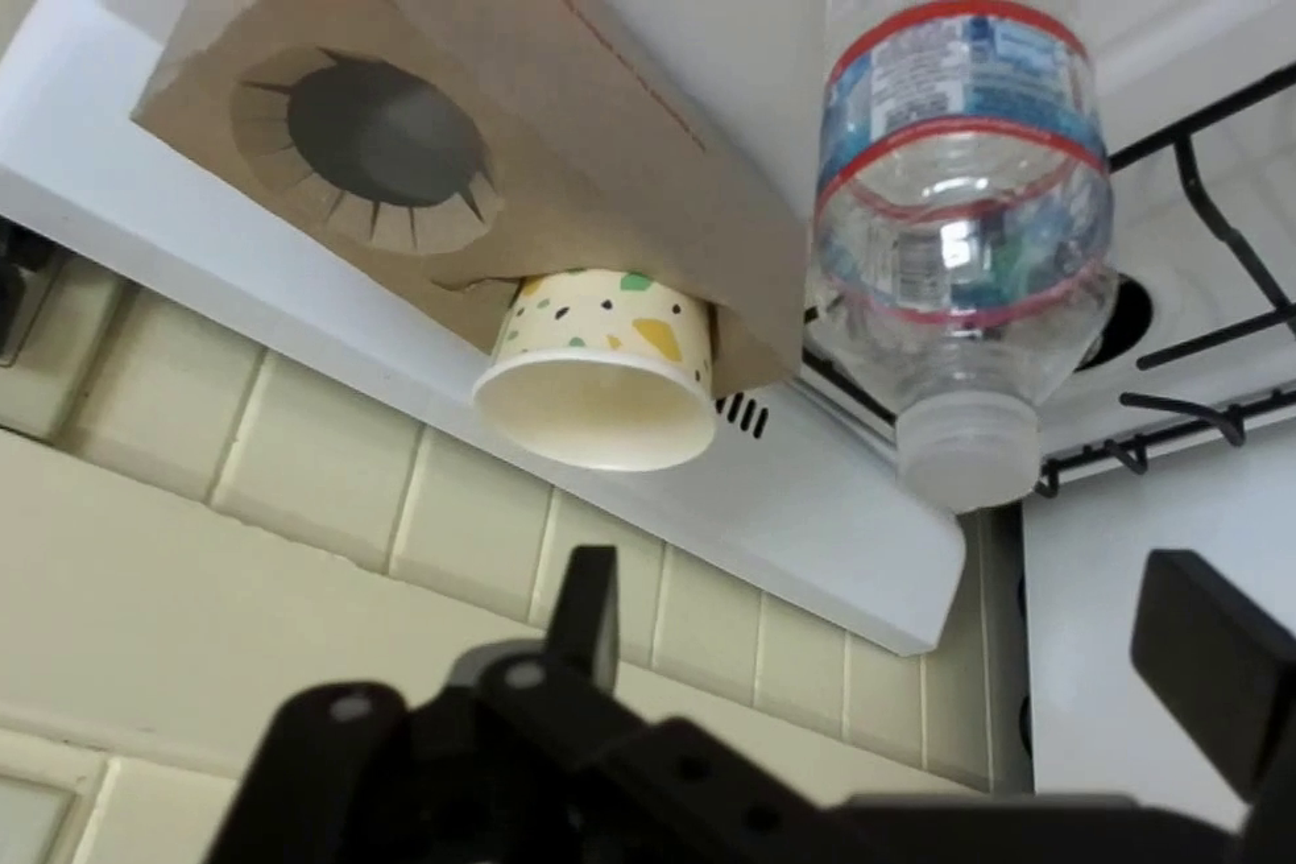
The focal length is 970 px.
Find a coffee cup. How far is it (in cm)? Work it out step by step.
Location: (607, 343)
Opposite edges: (490, 357), (712, 381)
Size in the image = sqrt((712 - 490)**2 + (381 - 357)**2) = 223 px
True size ~ 7.8 cm
Distance from the camera = focal length * true size / size in the image = 970 * 7.8 / 223 = 33.9 cm
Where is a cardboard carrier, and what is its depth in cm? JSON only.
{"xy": [618, 172], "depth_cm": 31.4}
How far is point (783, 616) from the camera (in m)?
0.641
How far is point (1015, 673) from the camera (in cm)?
80.3
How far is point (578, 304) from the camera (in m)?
0.332
